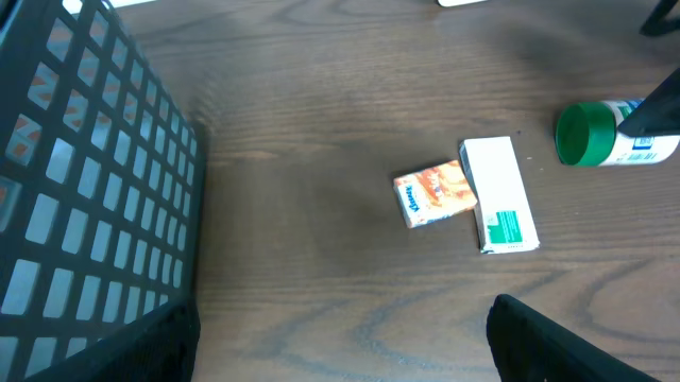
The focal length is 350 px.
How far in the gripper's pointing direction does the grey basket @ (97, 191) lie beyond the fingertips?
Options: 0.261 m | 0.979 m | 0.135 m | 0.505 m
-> 0.135 m
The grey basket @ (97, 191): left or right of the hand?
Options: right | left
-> left
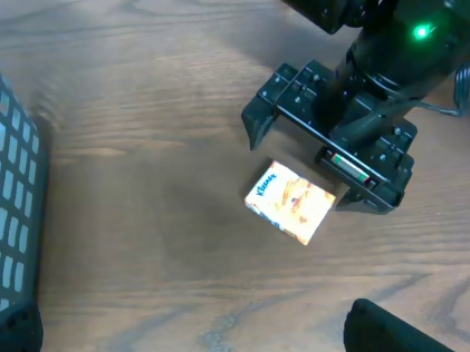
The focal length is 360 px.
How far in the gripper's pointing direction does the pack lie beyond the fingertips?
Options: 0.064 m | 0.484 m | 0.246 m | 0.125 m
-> 0.246 m
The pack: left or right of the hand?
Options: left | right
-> right
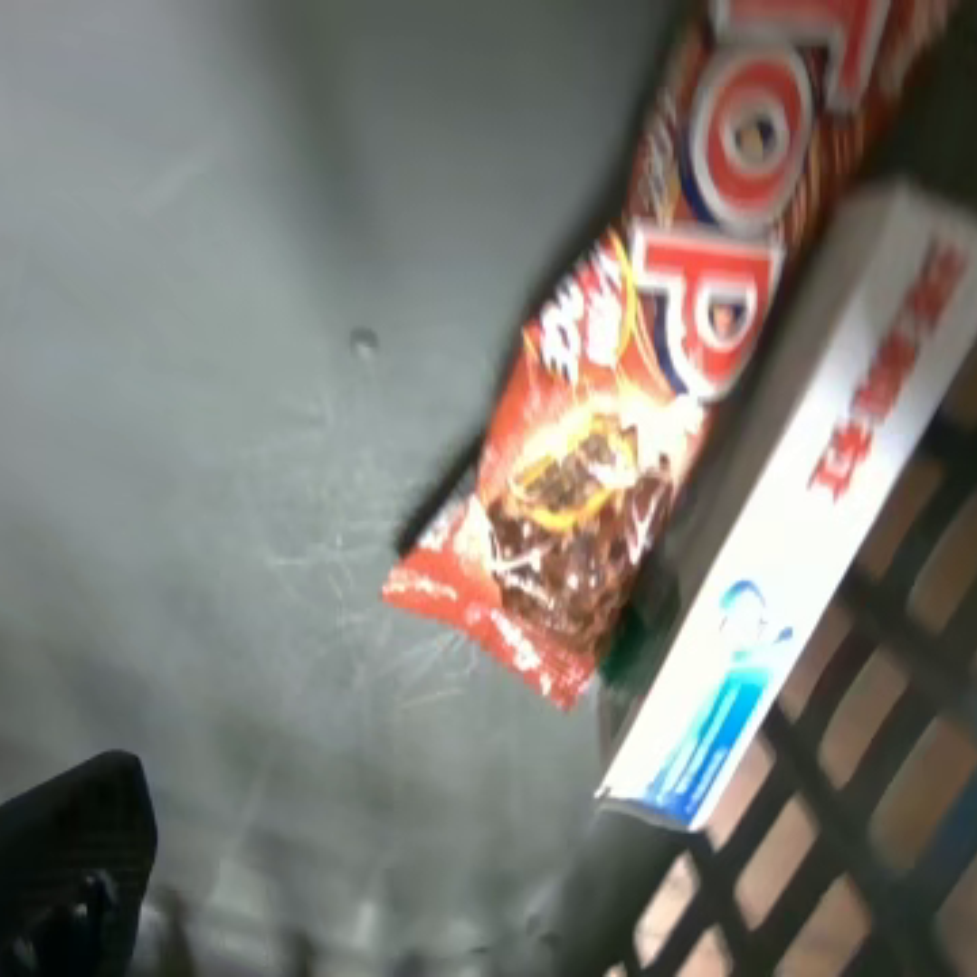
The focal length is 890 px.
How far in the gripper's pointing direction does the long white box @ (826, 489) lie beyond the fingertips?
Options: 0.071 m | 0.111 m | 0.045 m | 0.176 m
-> 0.071 m
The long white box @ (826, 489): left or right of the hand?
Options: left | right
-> right
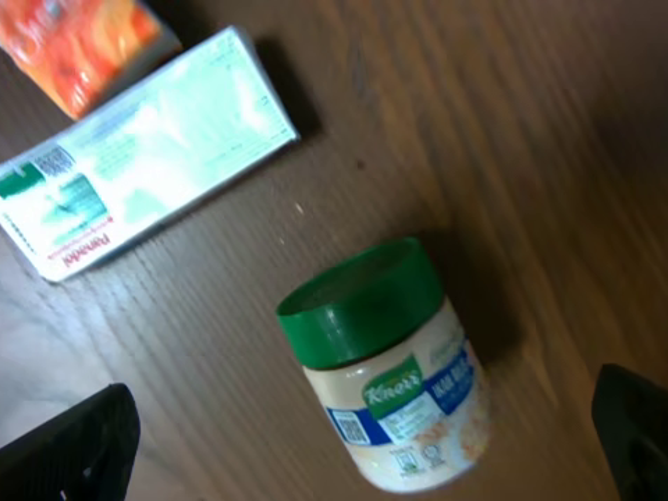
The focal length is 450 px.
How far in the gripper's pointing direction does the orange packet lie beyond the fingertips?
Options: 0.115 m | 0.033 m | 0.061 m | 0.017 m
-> 0.115 m
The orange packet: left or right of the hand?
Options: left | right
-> left
